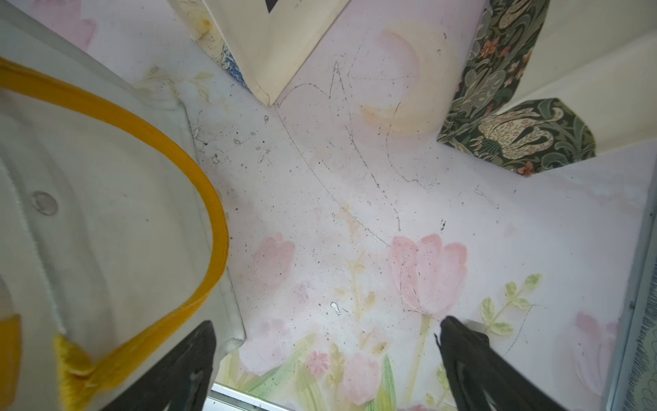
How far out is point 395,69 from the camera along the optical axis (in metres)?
0.319

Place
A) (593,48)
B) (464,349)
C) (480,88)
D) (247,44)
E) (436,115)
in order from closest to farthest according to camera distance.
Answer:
(464,349)
(593,48)
(247,44)
(480,88)
(436,115)

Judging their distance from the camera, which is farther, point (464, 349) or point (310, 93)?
point (310, 93)

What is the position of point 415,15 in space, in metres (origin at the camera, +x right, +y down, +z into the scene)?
(0.127, -0.242, 0.322)

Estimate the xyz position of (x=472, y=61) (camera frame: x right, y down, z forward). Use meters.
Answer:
(0.198, -0.174, 0.308)

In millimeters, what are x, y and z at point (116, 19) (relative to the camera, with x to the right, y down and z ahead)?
(-304, -247, 334)

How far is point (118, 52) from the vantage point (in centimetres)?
33.1

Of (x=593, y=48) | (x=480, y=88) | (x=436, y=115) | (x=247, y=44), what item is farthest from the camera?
(x=436, y=115)

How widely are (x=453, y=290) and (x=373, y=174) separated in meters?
0.176

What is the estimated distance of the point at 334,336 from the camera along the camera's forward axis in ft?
0.994

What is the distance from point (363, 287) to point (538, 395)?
0.255m

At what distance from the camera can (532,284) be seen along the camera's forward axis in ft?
0.985

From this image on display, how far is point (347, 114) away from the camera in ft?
1.042

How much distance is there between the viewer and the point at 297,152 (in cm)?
31.6

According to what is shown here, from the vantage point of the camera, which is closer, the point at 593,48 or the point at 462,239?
the point at 593,48

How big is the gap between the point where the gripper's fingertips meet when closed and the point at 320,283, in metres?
0.217

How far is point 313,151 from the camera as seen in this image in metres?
0.316

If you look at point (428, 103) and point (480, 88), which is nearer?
point (480, 88)

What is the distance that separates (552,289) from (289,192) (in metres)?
0.365

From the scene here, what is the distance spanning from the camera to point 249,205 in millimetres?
313

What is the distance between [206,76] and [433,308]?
429mm

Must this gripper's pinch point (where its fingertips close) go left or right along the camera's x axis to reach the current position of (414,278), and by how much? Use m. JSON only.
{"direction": "right", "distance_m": 0.118}

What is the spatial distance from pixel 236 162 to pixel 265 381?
27.4 cm

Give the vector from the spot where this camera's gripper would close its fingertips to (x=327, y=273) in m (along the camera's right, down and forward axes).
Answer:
(0.002, 0.039, 0.211)

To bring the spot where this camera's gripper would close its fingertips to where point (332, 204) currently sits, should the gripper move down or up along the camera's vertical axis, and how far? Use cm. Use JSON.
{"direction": "up", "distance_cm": 4.6}

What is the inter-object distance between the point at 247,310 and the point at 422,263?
0.239 meters

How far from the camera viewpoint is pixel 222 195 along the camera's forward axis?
31.4cm
